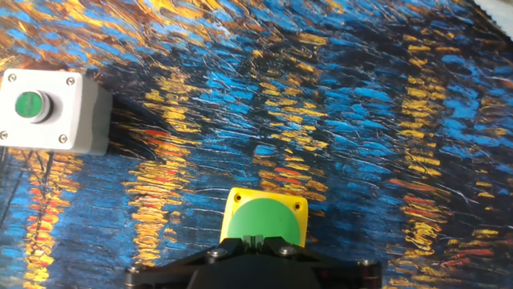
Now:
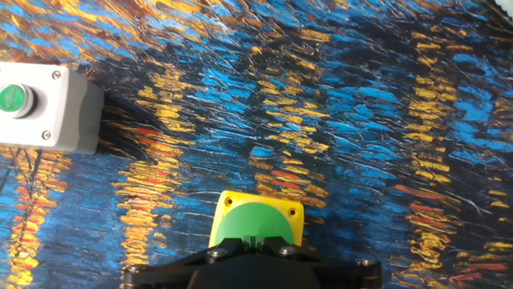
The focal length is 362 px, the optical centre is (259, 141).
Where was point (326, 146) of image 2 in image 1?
[325, 144]
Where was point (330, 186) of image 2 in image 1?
[330, 181]
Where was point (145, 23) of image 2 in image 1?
[150, 28]
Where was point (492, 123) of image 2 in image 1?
[478, 119]
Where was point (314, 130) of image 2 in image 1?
[314, 128]
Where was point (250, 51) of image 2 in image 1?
[251, 55]
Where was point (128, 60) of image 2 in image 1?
[134, 64]
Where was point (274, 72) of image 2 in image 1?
[275, 74]
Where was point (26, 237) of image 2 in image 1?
[41, 235]
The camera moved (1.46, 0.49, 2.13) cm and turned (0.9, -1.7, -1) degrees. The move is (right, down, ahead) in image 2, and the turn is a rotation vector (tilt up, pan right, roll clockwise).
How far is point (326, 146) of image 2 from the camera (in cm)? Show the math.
Same point in image 1: (325, 144)
Lens distortion: small
Corrected for the turn = (325, 144) rotated by (-0.9, 1.7, 1) degrees = (336, 151)
Parallax in x = 336 - 326 = 10 px
Pixels from centre = 336 - 259 = 77 px
Depth = (focal length * move right - pixels from centre * move ahead) / parallax = (362 * 1.46 - 77 * 2.13) / 10 = (528.52 - 164.01) / 10 = 364.51 / 10 = 36.5 cm
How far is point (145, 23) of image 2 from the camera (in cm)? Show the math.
Same point in image 1: (150, 28)
Lens distortion: small
Corrected for the turn = (150, 28) rotated by (-0.9, 1.7, 1) degrees = (164, 33)
Parallax in x = 164 - 145 = 19 px
Pixels from centre = 164 - 259 = -95 px
Depth = (focal length * move right - pixels from centre * move ahead) / parallax = (362 * 1.46 - (-95) * 2.13) / 19 = (528.52 - (-202.35)) / 19 = 730.87 / 19 = 38.5 cm
